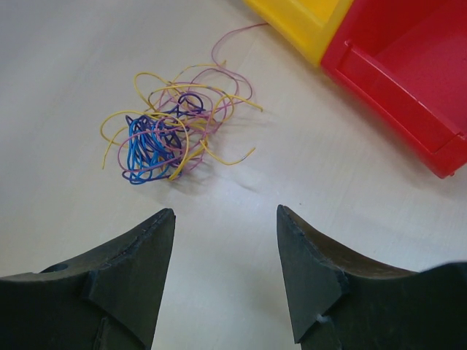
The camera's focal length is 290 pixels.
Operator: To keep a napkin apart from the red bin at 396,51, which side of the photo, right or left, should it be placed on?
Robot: left
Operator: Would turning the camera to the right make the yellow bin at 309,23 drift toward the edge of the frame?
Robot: no
